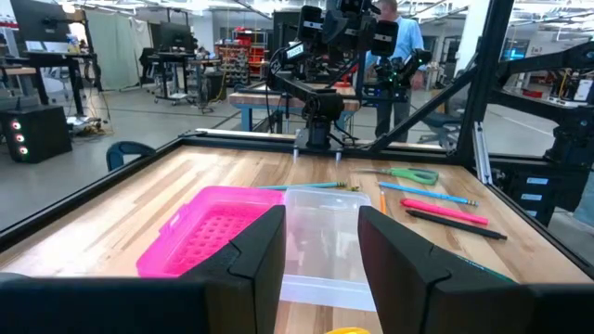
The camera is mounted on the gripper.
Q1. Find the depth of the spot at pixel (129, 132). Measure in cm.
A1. approximately 355 cm

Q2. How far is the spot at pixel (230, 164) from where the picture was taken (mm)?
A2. approximately 705 mm

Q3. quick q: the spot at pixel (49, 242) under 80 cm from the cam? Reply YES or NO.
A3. YES

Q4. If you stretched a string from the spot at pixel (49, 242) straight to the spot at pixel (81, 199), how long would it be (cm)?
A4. approximately 11 cm

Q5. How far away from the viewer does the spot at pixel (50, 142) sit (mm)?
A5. approximately 2888 mm

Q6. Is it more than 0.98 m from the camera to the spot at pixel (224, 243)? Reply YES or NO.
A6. NO

